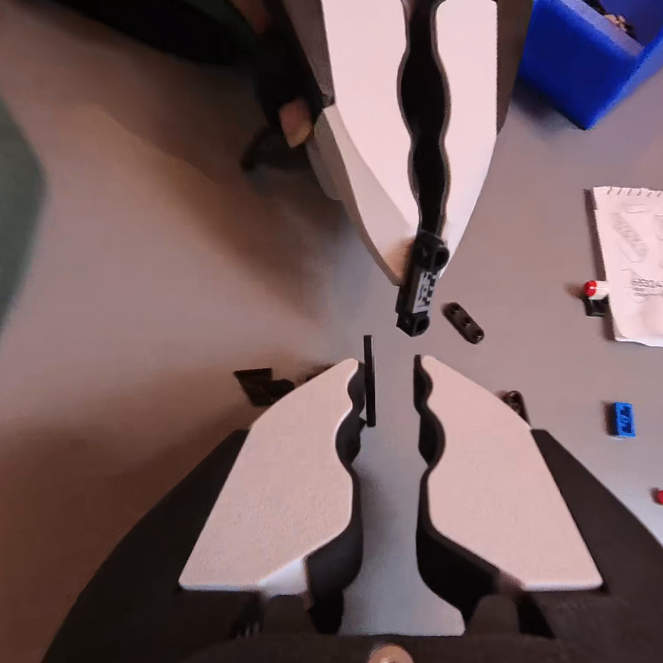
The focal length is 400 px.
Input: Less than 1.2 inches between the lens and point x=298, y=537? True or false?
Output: false
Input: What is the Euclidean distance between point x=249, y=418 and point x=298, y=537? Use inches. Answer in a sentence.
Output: The direct distance between point x=249, y=418 and point x=298, y=537 works out to 4 inches.
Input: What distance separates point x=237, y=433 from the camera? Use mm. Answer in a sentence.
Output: From where the picture was taken, point x=237, y=433 is about 96 millimeters away.
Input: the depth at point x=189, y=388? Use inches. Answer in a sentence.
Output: In camera coordinates, point x=189, y=388 has a depth of 7 inches.
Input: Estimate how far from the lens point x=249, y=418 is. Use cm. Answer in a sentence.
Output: The range from the camera to point x=249, y=418 is 17 centimeters.
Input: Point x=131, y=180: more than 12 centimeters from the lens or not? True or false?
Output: true
